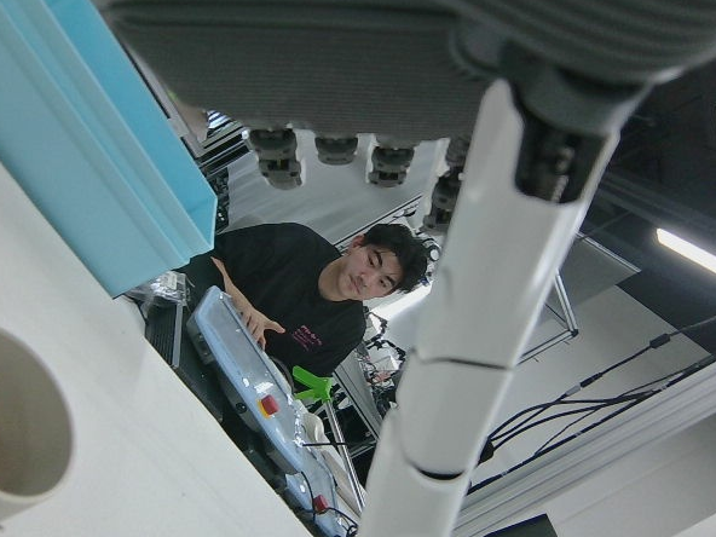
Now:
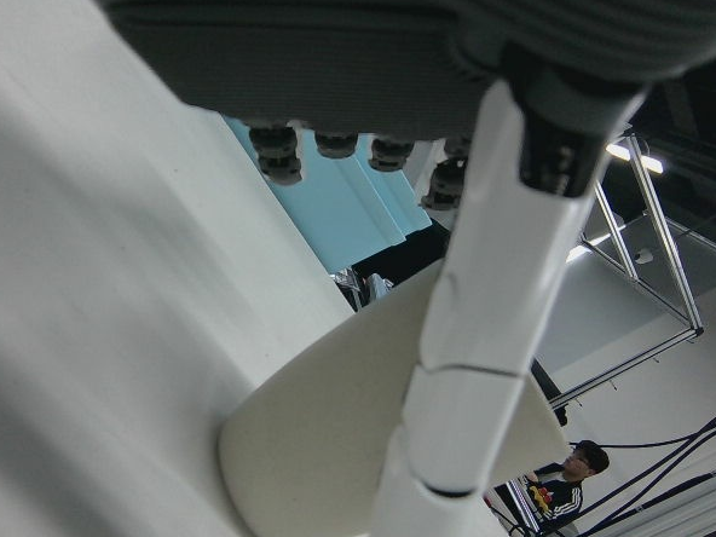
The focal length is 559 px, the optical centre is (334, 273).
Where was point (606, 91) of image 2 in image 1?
on the gripper
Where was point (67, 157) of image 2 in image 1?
out of view
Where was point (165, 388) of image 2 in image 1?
out of view
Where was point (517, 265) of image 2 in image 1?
moved
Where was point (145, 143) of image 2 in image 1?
out of view
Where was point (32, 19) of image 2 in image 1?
out of view
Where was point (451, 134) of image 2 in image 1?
on the gripper
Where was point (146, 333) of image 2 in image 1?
out of view
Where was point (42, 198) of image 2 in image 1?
out of view
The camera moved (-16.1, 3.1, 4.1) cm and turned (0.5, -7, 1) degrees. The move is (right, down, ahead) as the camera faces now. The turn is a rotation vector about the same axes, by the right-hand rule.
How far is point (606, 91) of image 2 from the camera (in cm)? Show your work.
Same point in image 1: it moves with the camera, so can't triangulate
Depth by eye ≈ 6.6 cm
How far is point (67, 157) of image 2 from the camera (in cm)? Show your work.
Same point in image 1: out of view, so can't triangulate
Depth by eye ≈ 21.4 cm
